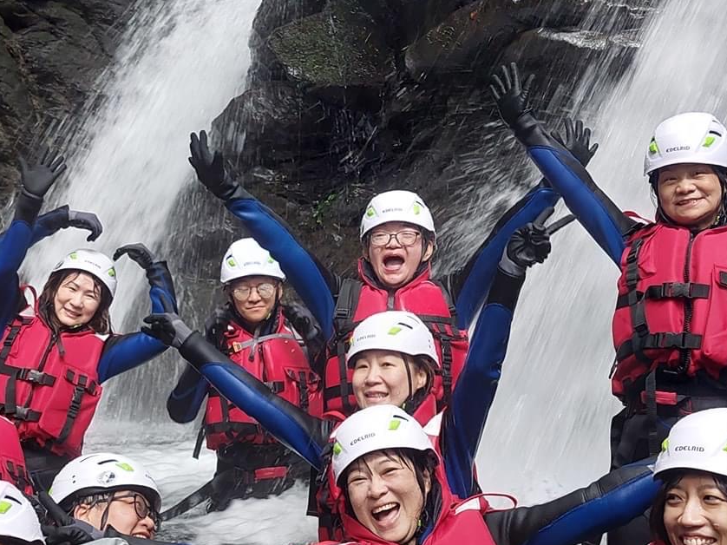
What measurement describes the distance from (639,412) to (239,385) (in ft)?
6.29

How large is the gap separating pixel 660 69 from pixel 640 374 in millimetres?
5296

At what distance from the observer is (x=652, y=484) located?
174 inches

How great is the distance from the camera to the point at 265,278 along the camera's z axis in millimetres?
7054

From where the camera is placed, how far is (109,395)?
11533mm

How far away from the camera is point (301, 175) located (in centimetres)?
1152

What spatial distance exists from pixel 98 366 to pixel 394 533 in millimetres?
2991

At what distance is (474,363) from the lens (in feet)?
16.7

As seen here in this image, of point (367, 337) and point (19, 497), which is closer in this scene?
point (19, 497)

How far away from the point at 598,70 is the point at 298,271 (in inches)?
178

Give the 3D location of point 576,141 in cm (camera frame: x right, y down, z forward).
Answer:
(113, -70, 605)

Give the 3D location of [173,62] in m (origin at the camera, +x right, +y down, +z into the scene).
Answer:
(-2.28, -2.51, 13.40)

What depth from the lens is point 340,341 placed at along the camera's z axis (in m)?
6.09

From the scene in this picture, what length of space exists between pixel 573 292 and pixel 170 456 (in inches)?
146

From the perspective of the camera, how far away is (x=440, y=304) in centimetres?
628

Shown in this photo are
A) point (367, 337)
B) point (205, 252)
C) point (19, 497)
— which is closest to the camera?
point (19, 497)

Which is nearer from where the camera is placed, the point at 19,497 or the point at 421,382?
the point at 19,497

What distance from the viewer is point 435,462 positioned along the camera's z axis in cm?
445

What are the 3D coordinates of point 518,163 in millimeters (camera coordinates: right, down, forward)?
(1393, -977, 10235)

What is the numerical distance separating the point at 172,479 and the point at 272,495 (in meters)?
1.45

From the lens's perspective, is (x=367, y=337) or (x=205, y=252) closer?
(x=367, y=337)

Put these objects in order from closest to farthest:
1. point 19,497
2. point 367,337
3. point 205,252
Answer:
point 19,497 < point 367,337 < point 205,252

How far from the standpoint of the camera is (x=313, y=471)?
18.2ft
